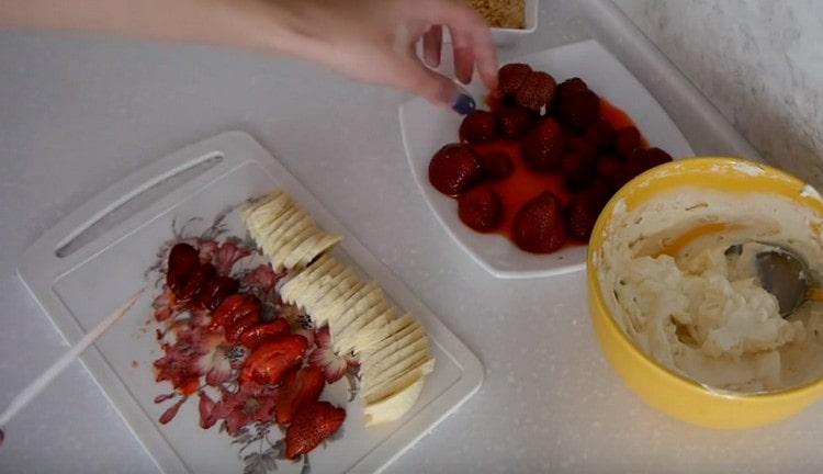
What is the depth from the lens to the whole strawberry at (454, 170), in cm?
85.9
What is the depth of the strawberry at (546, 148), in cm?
87.5
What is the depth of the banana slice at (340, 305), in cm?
79.2
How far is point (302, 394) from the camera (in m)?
0.768
